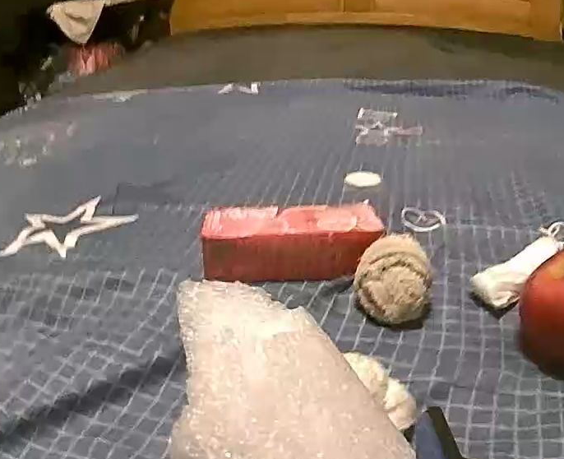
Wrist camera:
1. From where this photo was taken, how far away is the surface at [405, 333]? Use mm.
about 303 mm
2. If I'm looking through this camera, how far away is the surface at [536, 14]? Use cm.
about 156.8 cm
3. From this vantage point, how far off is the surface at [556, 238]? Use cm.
about 38.2 cm
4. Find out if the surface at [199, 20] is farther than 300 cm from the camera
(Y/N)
N
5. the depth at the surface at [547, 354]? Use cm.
about 26.2 cm
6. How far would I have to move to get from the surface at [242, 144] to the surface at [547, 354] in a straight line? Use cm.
about 49.5 cm
